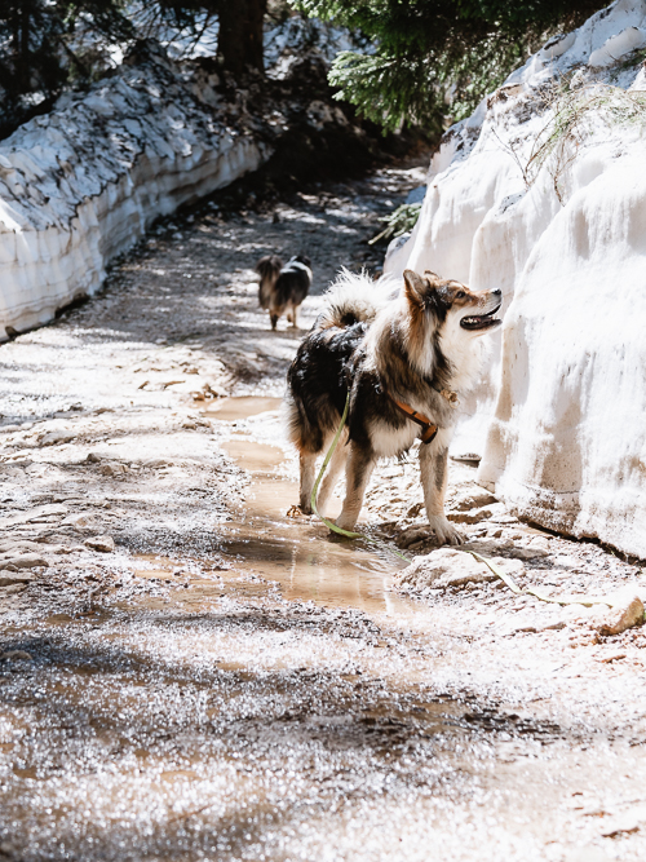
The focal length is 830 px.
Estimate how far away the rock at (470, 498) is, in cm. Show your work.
Opposite edges: (449, 507), (493, 494)
Real size ≈ 31.6 cm
Apparent size = √((493 − 449)² + (507 − 494)²) = 46 px
Depth = focal length × real size / apparent size = 830 × 31.6 / 46 = 570.2 cm
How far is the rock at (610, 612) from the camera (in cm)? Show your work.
Opposite edges: (587, 625), (641, 599)
Real size ≈ 24.8 cm
Apparent size = √((641 − 587)² + (625 − 599)²) = 60 px
Depth = focal length × real size / apparent size = 830 × 24.8 / 60 = 343.1 cm
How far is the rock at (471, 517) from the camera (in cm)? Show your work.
Opposite edges: (446, 516), (491, 514)
Real size ≈ 30.1 cm
Apparent size = √((491 − 446)² + (516 − 514)²) = 45 px
Depth = focal length × real size / apparent size = 830 × 30.1 / 45 = 555.2 cm
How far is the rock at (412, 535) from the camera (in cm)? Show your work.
Opposite edges: (397, 547), (429, 526)
Real size ≈ 24.5 cm
Apparent size = √((429 − 397)² + (547 − 526)²) = 38 px
Depth = focal length × real size / apparent size = 830 × 24.5 / 38 = 535.1 cm
